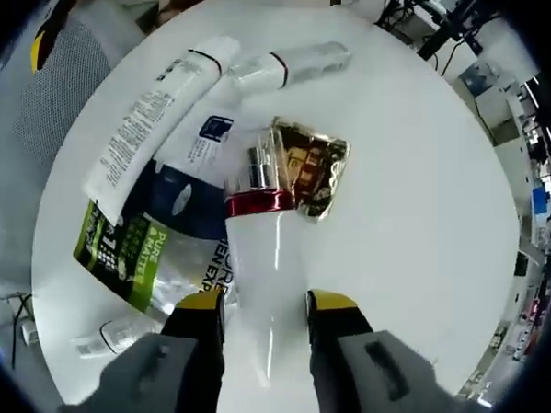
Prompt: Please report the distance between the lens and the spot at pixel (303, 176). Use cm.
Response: 13.9 cm.

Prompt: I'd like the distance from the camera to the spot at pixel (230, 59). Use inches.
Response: 5.0 in.

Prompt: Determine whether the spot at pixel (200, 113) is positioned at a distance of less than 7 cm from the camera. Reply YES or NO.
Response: NO.

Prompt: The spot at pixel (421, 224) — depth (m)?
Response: 0.152 m.

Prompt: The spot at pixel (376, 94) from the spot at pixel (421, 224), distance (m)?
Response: 0.144 m.

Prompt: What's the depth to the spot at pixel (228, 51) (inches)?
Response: 4.8 in.

